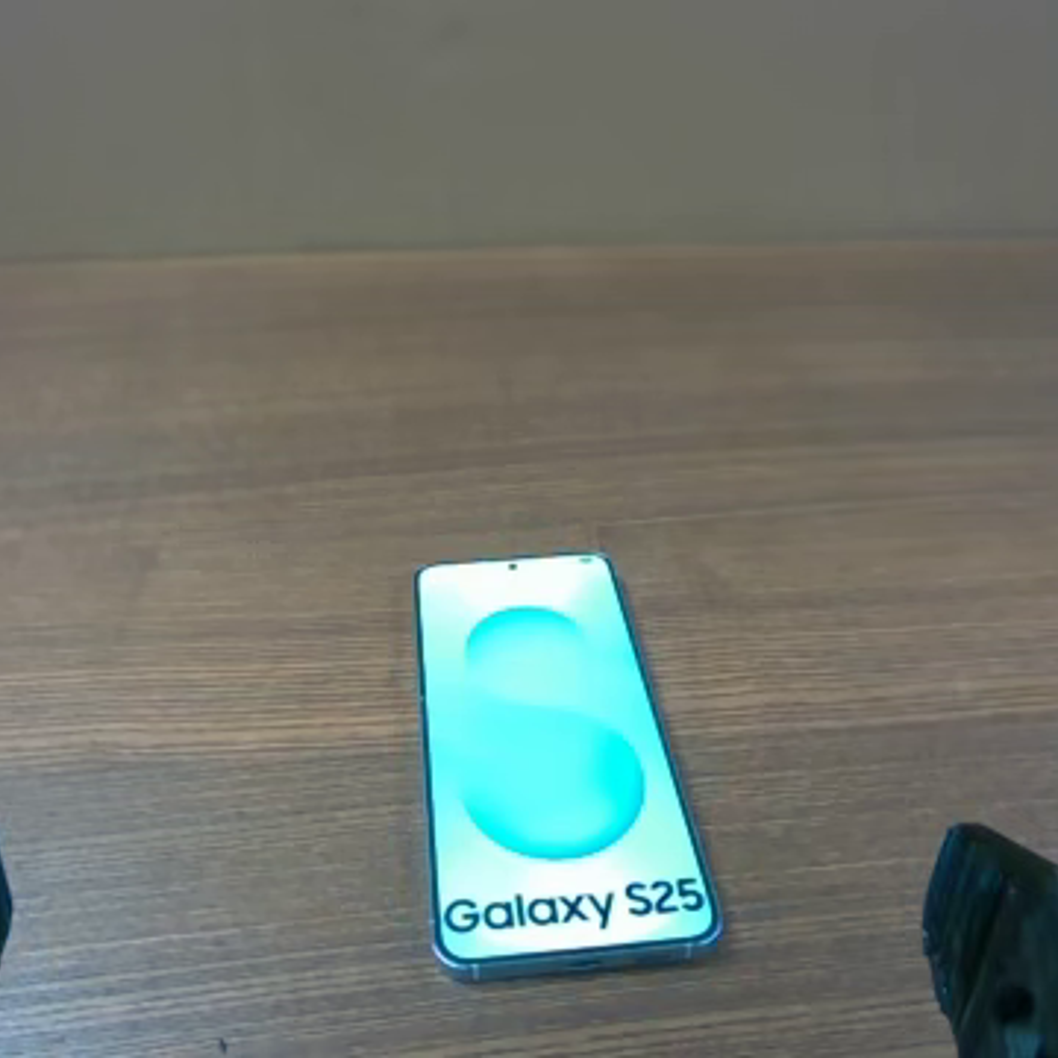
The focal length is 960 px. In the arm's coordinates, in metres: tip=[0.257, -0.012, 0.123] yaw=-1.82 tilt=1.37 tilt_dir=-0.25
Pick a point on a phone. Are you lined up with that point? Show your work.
Phone: pixel (571, 877)
Where the gripper would land if it went straight down: below the image
Gap right in the image ≈ 0.022 m
Gap up in the image ≈ 0.080 m
Image right, in the arm's axes = (cos(yaw), sin(yaw)) = (cos(-1.82), sin(-1.82)) = (-0.247, -0.969)
Image up, in the arm's axes = (-sin(yaw), cos(yaw)) = (0.969, -0.247)
Move = gap right × image right + gap up × image up = 0.022 × (-0.247, -0.969) + 0.080 × (0.969, -0.247) = (0.072, -0.041) m
Target = tip + move = (0.257, -0.012) + (0.072, -0.041) = (0.329, -0.053) m
Length of the move = √(0.072² + (-0.041)²) = 0.083 m
Lined up (within 0.02 m)? 0.083 ≥ 0.02, so no
